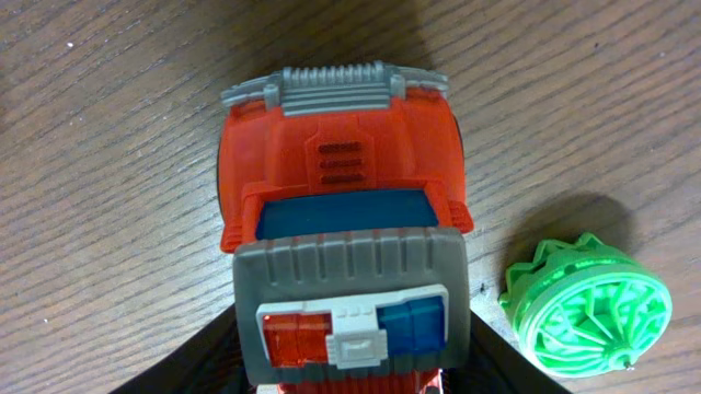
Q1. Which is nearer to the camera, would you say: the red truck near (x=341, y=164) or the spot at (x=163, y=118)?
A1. red truck near (x=341, y=164)

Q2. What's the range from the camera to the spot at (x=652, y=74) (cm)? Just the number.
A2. 10.8

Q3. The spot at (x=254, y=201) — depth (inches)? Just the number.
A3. 2.9

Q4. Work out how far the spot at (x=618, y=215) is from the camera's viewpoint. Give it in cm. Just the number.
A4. 13.0

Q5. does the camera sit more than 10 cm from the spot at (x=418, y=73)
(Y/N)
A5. N

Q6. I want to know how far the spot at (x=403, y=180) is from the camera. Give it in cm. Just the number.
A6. 7.5

